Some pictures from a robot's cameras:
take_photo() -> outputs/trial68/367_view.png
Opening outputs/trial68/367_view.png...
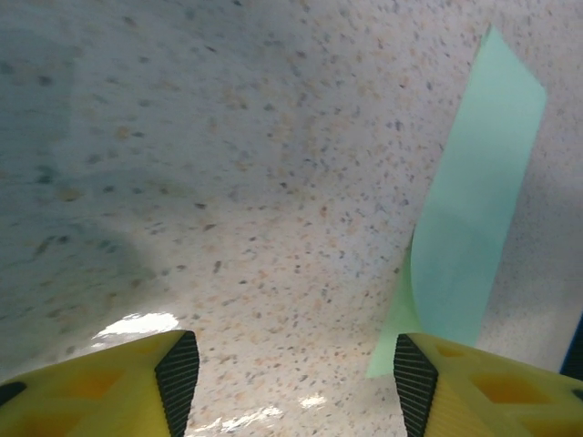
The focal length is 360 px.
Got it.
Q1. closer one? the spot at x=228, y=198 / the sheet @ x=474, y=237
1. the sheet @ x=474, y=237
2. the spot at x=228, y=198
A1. 2. the spot at x=228, y=198

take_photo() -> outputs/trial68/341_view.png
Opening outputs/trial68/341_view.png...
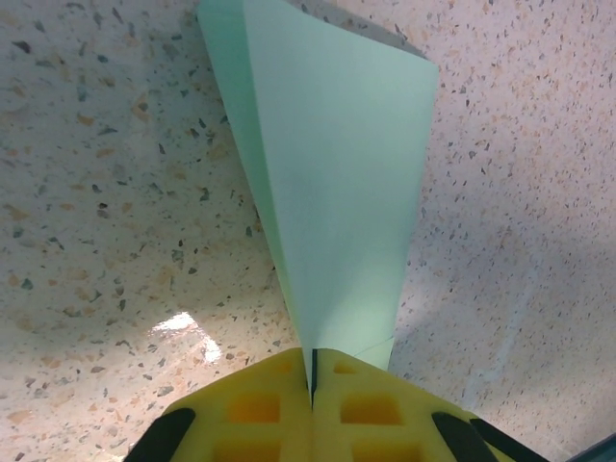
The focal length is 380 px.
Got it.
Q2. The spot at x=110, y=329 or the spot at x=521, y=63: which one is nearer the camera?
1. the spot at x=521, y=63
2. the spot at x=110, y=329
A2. 2. the spot at x=110, y=329

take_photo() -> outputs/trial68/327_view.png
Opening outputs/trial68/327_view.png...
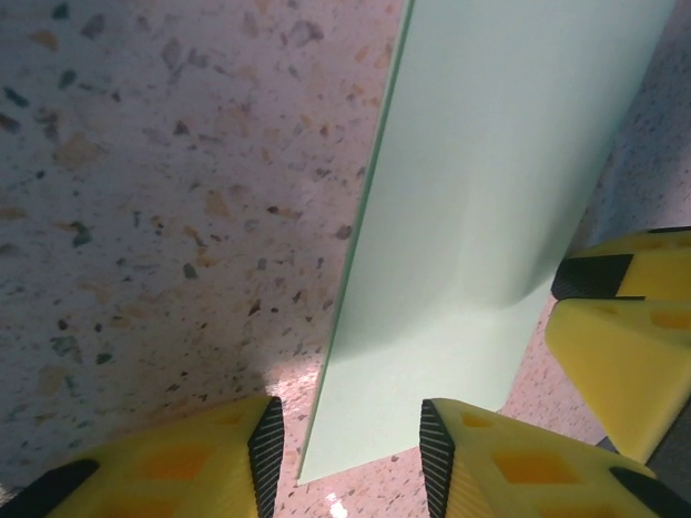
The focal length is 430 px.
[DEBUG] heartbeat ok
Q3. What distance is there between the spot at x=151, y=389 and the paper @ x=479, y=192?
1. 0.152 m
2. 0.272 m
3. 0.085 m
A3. 3. 0.085 m

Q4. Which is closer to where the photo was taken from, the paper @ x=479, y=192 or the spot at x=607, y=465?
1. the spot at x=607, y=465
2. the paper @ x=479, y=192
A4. 1. the spot at x=607, y=465

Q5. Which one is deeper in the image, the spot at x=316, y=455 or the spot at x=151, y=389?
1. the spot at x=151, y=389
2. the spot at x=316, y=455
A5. 2. the spot at x=316, y=455

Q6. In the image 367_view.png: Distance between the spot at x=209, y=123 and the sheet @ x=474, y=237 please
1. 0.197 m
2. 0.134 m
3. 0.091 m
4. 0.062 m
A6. 1. 0.197 m

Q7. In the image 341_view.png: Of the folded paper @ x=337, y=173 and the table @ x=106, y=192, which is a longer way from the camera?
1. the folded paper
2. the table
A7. 1. the folded paper

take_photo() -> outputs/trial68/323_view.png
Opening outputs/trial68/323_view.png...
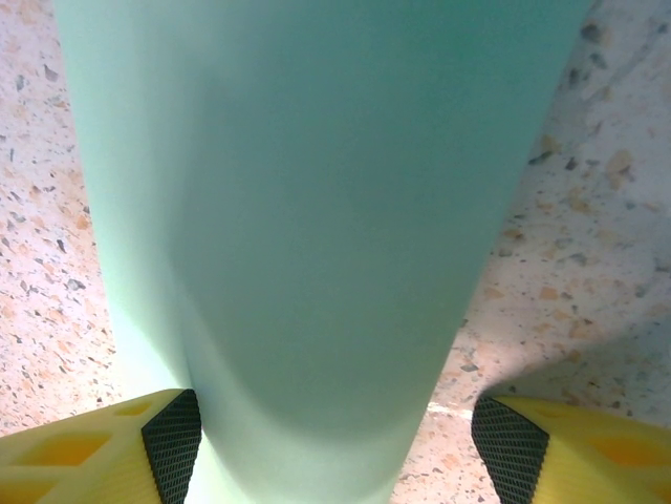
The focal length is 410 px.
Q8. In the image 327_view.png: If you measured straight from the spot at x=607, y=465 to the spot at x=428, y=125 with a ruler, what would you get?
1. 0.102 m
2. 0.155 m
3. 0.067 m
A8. 3. 0.067 m

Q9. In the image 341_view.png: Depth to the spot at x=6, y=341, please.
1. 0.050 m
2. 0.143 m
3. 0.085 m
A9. 3. 0.085 m

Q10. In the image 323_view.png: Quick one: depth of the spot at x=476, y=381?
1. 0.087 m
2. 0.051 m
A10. 1. 0.087 m

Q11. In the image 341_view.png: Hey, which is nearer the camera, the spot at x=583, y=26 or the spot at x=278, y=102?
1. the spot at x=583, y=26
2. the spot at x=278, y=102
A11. 2. the spot at x=278, y=102

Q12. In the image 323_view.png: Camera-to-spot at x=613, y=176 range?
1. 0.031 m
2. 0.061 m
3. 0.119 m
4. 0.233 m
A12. 2. 0.061 m

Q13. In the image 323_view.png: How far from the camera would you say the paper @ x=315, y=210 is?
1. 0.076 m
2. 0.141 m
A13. 1. 0.076 m

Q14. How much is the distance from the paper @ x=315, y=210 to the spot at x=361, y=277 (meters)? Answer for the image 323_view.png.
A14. 0.016 m

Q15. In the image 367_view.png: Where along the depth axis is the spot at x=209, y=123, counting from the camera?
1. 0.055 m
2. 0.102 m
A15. 2. 0.102 m

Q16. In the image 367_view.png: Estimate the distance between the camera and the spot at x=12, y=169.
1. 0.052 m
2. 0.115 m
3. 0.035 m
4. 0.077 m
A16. 4. 0.077 m

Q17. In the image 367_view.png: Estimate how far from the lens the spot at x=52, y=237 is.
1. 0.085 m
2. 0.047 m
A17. 1. 0.085 m

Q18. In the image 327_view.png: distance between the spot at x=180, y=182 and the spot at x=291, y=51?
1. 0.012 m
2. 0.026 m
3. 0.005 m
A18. 2. 0.026 m

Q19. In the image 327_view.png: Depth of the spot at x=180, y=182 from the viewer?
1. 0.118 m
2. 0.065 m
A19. 2. 0.065 m

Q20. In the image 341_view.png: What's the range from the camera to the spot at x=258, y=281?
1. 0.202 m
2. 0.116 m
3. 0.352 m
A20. 2. 0.116 m

